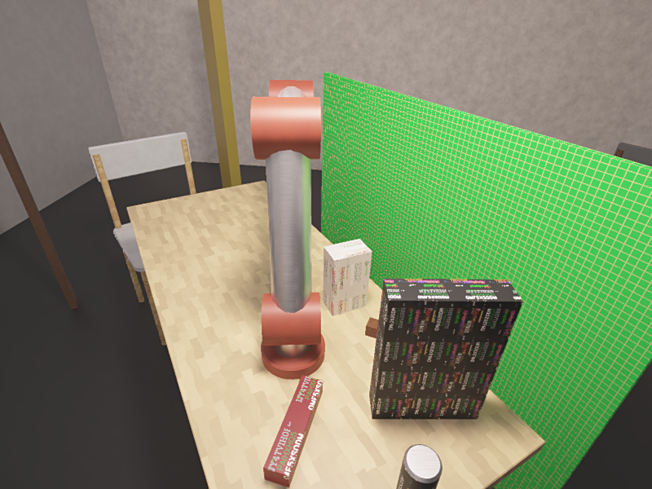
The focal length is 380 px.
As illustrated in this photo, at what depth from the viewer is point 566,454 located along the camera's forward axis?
1.016 metres

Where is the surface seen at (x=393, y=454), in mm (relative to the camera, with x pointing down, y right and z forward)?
(367, 118, 668)

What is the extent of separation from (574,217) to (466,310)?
0.453 metres

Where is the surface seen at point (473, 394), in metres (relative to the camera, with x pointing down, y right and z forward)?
(0.268, 0.265, 0.685)

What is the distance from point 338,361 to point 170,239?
728mm

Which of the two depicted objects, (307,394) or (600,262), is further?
(600,262)

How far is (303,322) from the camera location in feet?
2.438

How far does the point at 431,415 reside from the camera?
71.8cm

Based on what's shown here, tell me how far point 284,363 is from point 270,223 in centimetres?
29.4

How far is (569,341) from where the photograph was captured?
92.5cm

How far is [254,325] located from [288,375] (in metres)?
0.186

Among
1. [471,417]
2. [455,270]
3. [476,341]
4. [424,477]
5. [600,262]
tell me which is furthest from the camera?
[455,270]

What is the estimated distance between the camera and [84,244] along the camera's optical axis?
2.528 metres

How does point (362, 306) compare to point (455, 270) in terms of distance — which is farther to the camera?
point (455, 270)

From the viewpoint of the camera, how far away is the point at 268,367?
80.0cm

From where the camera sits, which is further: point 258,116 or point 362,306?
point 362,306

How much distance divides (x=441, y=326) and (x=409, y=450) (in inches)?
7.19

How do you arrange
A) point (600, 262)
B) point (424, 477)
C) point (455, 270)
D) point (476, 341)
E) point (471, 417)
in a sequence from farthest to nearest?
point (455, 270), point (600, 262), point (471, 417), point (476, 341), point (424, 477)

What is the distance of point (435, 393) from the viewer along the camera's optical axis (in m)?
0.682

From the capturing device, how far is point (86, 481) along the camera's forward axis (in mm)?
1299

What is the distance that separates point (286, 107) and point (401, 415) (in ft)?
1.945

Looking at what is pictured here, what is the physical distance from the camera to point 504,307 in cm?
57.4

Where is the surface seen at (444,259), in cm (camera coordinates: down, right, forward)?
(4.9, 38.3, 123.2)
